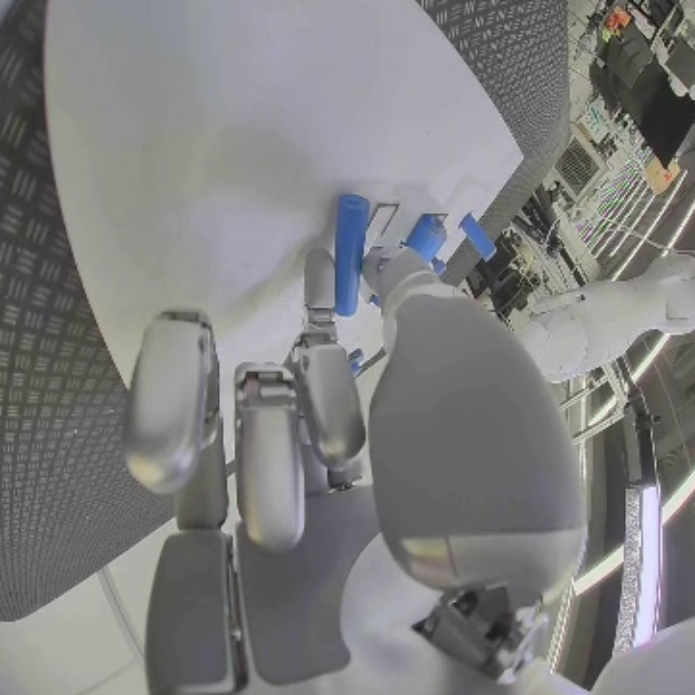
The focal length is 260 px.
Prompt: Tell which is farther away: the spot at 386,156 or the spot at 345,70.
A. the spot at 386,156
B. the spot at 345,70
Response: A

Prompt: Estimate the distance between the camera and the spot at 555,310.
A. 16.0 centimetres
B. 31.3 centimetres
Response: B

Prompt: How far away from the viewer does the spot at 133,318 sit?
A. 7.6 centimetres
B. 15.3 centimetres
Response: A

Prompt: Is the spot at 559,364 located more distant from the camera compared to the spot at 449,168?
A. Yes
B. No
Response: A

